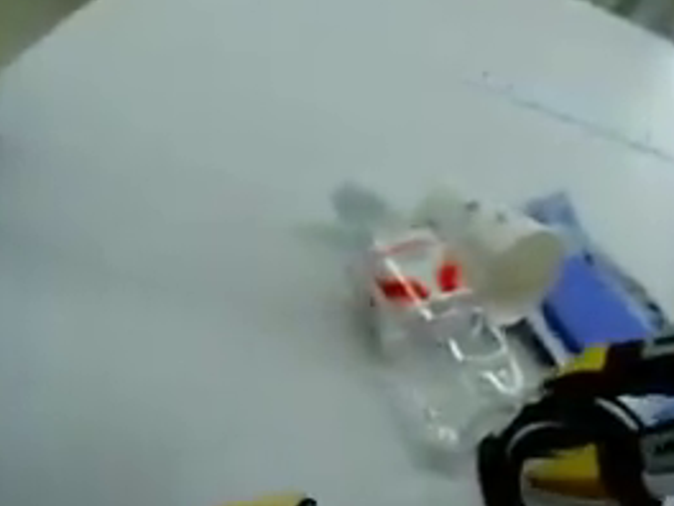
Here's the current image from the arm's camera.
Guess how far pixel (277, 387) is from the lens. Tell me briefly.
Relative to the camera, pixel (277, 387) sits at a depth of 11.2 inches.
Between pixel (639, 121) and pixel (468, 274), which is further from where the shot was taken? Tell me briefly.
Ranking pixel (468, 274) and pixel (639, 121) by depth, the farther comes out as pixel (639, 121).
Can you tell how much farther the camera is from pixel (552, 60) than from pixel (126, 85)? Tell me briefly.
The difference in camera distance, pixel (552, 60) minus pixel (126, 85), is 9.4 inches.
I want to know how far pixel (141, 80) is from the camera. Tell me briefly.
Pixel (141, 80) appears at a camera distance of 17.7 inches.
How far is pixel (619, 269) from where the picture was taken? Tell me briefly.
Pixel (619, 269) has a depth from the camera of 15.1 inches.
